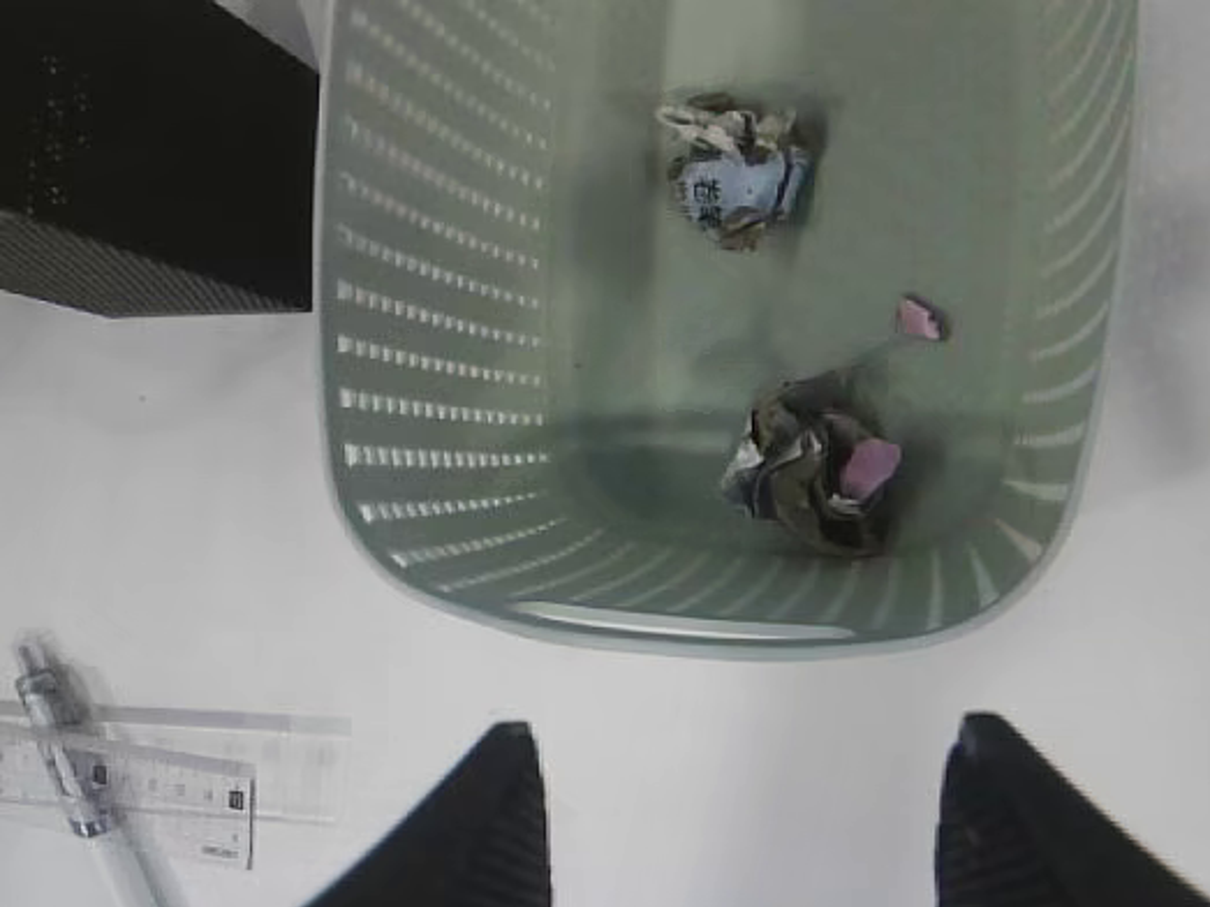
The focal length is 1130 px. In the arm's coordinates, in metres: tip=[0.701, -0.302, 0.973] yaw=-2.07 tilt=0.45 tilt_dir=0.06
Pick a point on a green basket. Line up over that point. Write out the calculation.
Green basket: at (547, 357)
Where the gripper would land: (846, 626)
Error right in the image ~ -0.092 m
Error up in the image ~ 0.059 m
Image right, in the arm's axes = (cos(yaw), sin(yaw)) = (cos(-2.07), sin(-2.07)) = (-0.479, -0.878)
Image up, in the arm's axes = (-sin(yaw), cos(yaw)) = (0.878, -0.479)
Move = error right * image right + error up * image up = -0.092 * (-0.479, -0.878) + 0.059 * (0.878, -0.479) = (0.096, 0.053) m
Goal = tip + move = (0.701, -0.302) + (0.096, 0.053) = (0.797, -0.249) m
Length of the move = sqrt(0.096**2 + 0.053**2) = 0.110 m
Lined up to begin with (within 0.02 m)? 0.110 >= 0.02, so no
